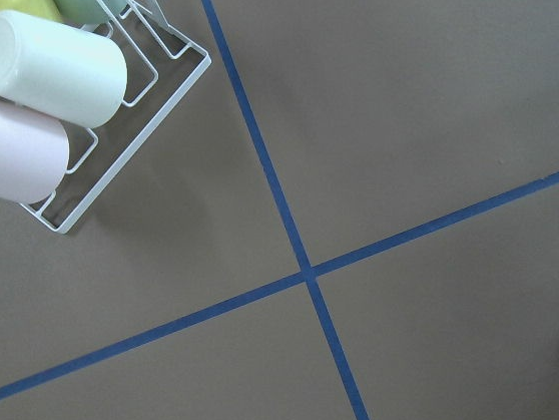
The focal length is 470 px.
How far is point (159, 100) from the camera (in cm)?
46.6
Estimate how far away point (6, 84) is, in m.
0.315
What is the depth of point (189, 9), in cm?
49.3
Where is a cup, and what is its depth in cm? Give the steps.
Position in the image: (63, 71)
Edges: (36, 109), (64, 25)
Size in the image = √((64 − 36)² + (109 − 25)²) = 89 px
Physical size ≈ 6.5 cm
Distance = focal length × physical size / size in the image = 470 × 6.5 / 89 = 34.3 cm
